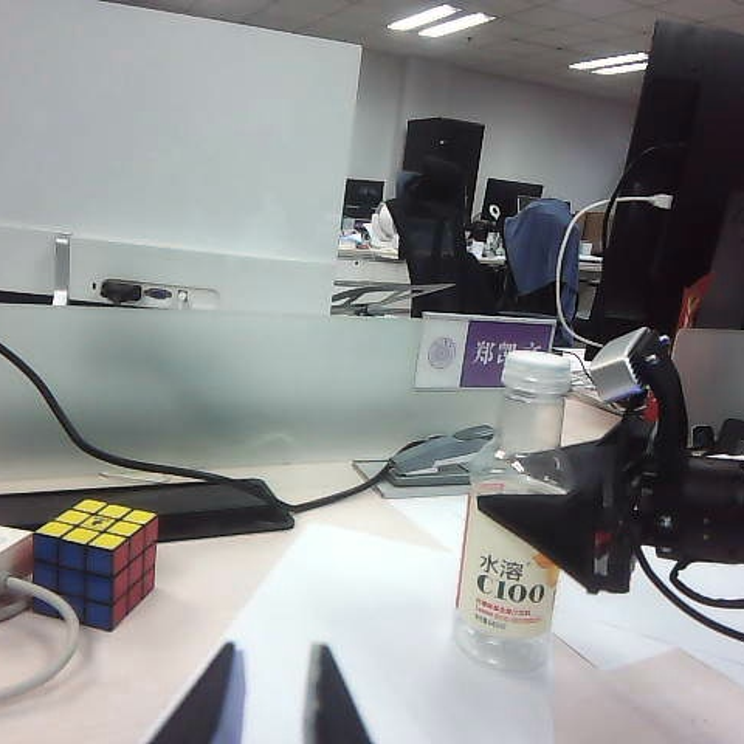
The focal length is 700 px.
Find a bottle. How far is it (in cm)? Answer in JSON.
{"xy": [506, 597], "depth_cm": 43.9}
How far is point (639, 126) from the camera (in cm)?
105.5
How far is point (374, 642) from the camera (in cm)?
46.8
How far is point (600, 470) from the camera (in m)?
0.39
